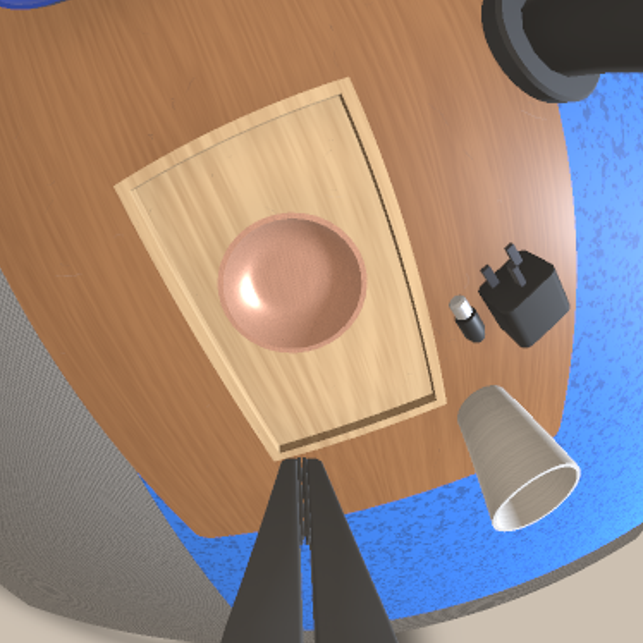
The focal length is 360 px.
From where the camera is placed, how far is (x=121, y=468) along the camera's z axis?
139.2 cm

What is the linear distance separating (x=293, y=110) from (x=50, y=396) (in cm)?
157.6

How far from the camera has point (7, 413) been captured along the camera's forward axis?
3.962 feet

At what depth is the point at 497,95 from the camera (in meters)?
0.17

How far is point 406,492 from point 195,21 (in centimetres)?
40.2

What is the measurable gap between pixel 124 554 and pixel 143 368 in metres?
2.46

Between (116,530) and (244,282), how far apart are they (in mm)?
2246

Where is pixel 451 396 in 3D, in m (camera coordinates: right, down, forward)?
(0.102, 0.057, 0.265)

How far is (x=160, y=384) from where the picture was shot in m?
0.24

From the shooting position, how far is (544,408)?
0.29 meters

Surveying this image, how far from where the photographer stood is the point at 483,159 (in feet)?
0.62

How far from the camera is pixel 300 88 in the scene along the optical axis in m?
0.17

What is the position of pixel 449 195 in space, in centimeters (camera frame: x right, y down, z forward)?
(7.8, -7.5, 19.8)

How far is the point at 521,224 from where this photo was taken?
8.25 inches

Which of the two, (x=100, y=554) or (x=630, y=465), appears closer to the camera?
(x=630, y=465)

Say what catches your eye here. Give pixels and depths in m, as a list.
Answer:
- plug [468, 318]: 0.221 m
- bowl [293, 282]: 0.206 m
- cup [514, 459]: 0.193 m
- tray [336, 184]: 0.187 m

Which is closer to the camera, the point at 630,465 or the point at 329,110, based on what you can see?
the point at 329,110

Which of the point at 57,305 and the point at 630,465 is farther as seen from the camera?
the point at 630,465
